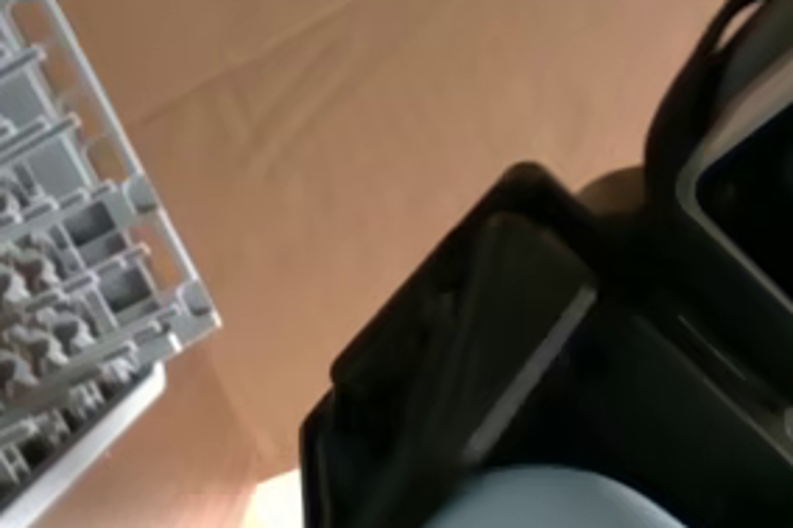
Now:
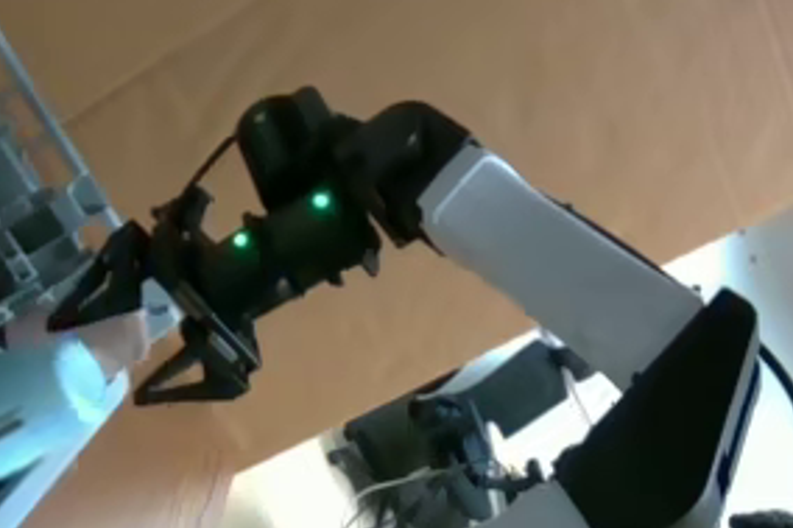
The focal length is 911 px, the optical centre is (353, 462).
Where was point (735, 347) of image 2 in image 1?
moved
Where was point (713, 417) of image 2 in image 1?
moved
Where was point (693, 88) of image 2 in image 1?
hidden
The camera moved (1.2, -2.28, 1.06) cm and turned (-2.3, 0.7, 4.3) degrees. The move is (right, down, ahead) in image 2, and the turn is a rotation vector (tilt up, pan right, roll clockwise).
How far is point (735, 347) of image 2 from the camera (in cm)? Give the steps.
Same point in image 1: it moved, so can't triangulate
Depth ≈ 41.4 cm
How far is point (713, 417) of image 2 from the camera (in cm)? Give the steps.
Same point in image 1: it moved, so can't triangulate
Depth ≈ 41.2 cm
